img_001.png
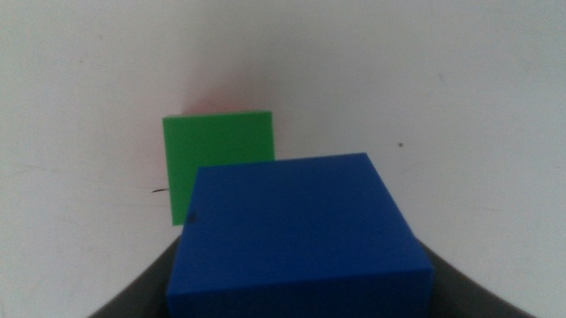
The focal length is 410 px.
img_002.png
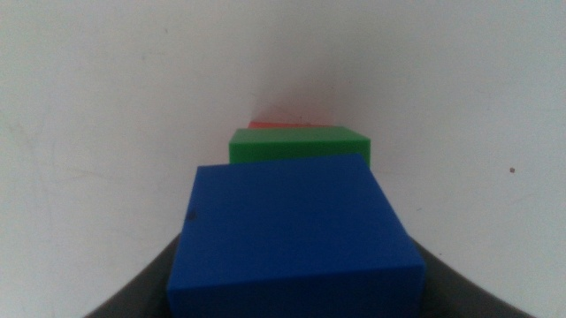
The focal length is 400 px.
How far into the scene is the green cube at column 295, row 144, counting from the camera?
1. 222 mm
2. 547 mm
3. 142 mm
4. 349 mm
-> 3
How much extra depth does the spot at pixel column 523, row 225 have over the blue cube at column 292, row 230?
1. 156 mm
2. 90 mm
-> 1
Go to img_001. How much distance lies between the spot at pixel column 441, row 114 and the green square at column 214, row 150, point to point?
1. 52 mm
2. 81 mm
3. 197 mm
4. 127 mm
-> 3
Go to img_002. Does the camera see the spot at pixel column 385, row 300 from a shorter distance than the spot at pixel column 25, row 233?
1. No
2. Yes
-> 2
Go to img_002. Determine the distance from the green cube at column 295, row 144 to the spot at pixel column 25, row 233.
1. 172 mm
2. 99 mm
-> 1
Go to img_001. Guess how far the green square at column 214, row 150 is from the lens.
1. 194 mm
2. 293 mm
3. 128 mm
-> 1
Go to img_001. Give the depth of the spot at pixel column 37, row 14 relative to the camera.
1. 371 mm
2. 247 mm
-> 2
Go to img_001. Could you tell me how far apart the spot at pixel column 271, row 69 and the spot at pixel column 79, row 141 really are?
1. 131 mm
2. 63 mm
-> 1
